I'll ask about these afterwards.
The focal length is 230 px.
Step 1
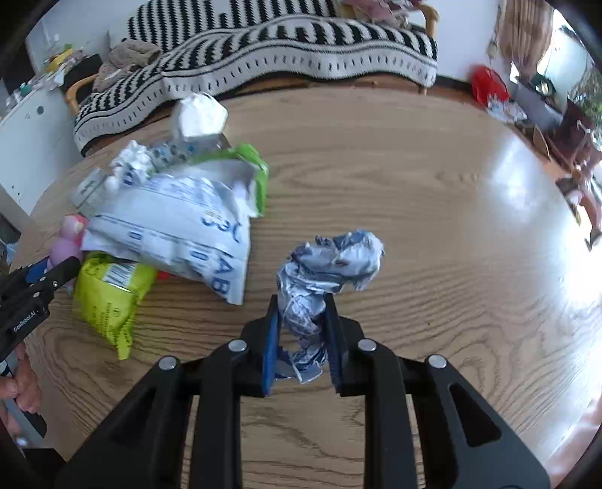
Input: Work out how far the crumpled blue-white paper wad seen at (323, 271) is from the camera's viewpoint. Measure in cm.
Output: 11.3 cm.
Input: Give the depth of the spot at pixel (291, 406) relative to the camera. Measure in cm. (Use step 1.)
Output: 11.1 cm.
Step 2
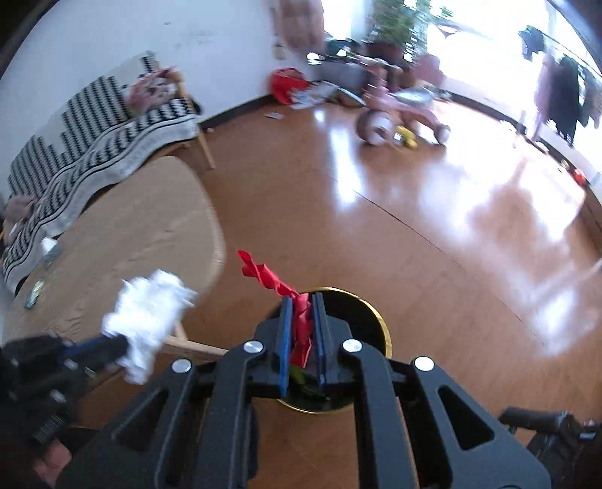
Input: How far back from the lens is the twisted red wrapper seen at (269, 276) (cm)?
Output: 14.1 cm.
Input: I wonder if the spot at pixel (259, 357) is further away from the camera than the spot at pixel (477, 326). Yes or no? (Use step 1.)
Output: No.
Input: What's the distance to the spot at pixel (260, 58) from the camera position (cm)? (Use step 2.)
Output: 155.5 cm.
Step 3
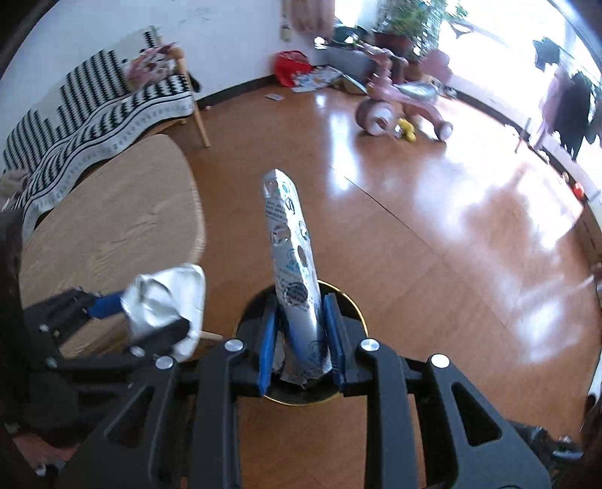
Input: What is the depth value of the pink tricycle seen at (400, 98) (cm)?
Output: 100.5 cm.
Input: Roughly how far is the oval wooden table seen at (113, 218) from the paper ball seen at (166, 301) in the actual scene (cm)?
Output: 33.1 cm.
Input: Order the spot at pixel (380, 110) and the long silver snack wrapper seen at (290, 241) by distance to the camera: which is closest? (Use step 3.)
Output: The long silver snack wrapper seen at (290, 241).
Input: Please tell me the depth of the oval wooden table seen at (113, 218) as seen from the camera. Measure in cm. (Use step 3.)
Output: 32.4 cm.
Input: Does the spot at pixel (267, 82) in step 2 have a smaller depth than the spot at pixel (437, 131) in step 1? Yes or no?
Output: No.
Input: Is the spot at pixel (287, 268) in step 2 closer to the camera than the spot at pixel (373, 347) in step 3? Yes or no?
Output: No.
